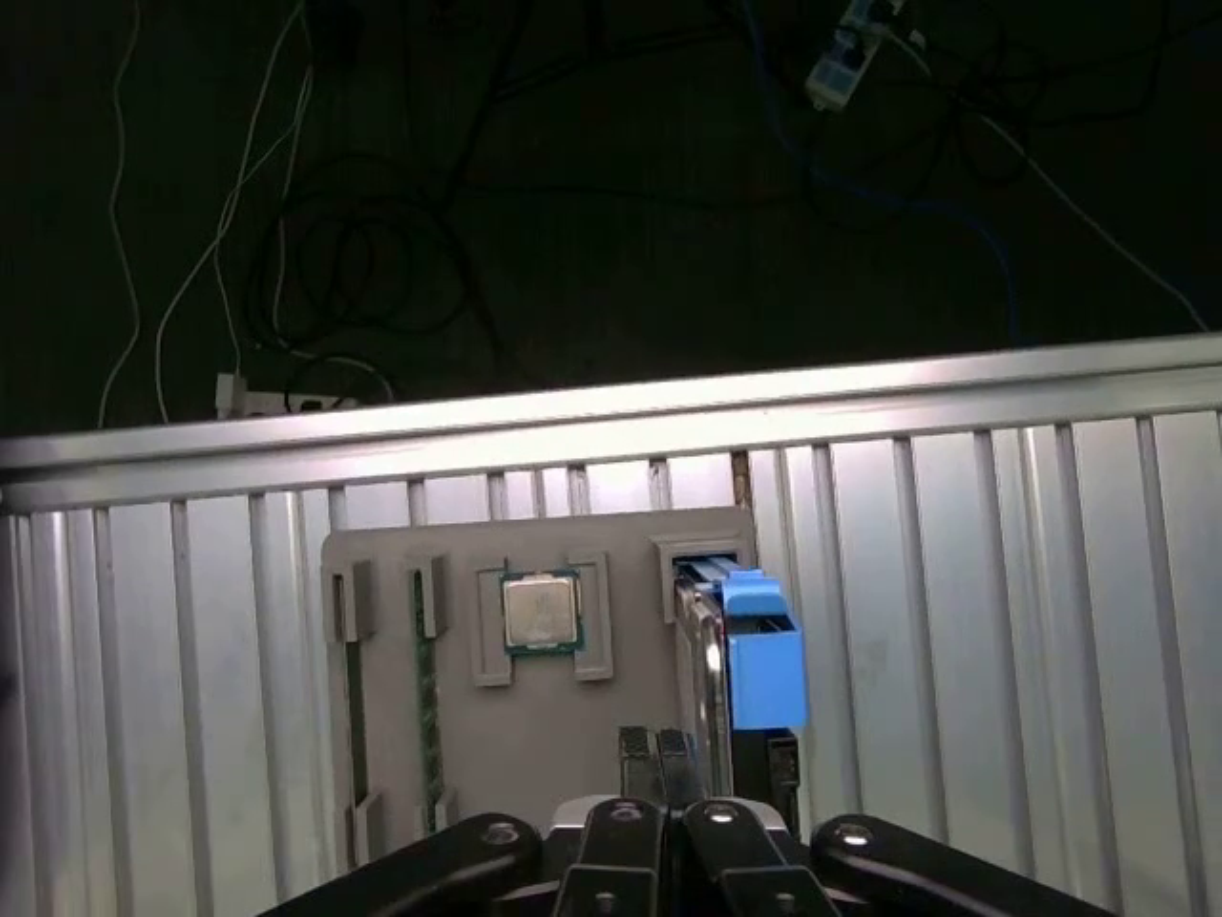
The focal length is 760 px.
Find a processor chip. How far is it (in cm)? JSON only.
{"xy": [541, 600], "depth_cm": 34.8}
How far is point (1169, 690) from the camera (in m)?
0.364
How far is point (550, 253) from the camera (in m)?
1.224
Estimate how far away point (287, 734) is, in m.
0.367
